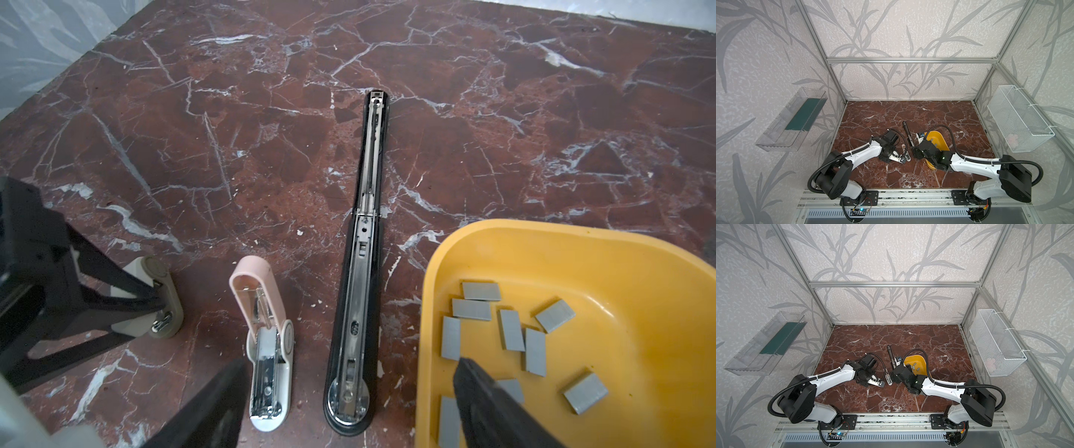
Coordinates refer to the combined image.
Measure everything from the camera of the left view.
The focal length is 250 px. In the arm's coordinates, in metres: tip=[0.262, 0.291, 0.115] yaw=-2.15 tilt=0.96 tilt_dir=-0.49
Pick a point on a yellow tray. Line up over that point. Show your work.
Yellow tray: pixel (543, 252)
Spot straight below the gripper: (360, 370)
Gap right in the image ≈ 0.125 m
Gap up in the image ≈ 0.064 m
Image right, in the arm's axes = (cos(yaw), sin(yaw)) = (cos(-2.15), sin(-2.15)) = (-0.547, -0.837)
Image up, in the arm's axes = (-sin(yaw), cos(yaw)) = (0.837, -0.547)
Move = gap right * image right + gap up * image up = 0.125 * (-0.547, -0.837) + 0.064 * (0.837, -0.547) = (-0.015, -0.140) m
Target = tip + move = (0.262, 0.291) + (-0.015, -0.140) = (0.247, 0.151) m
Distance to move = sqrt((-0.015)^2 + (-0.140)^2) = 0.141 m
Lined up to begin with (within 0.02 m)? 0.141 >= 0.02, so no
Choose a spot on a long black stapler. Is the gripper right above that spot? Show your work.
Long black stapler: pixel (363, 240)
Spot straight below the gripper: (360, 370)
Gap right in the image ≈ 0.005 m
Gap up in the image ≈ 0.086 m
Image right, in the arm's axes = (cos(yaw), sin(yaw)) = (cos(-2.15), sin(-2.15)) = (-0.547, -0.837)
Image up, in the arm's axes = (-sin(yaw), cos(yaw)) = (0.837, -0.547)
Move = gap right * image right + gap up * image up = 0.005 * (-0.547, -0.837) + 0.086 * (0.837, -0.547) = (0.069, -0.051) m
Target = tip + move = (0.262, 0.291) + (0.069, -0.051) = (0.331, 0.240) m
Distance to move = sqrt(0.069^2 + (-0.051)^2) = 0.086 m
Lined up (within 0.02 m)? 0.086 >= 0.02, so no
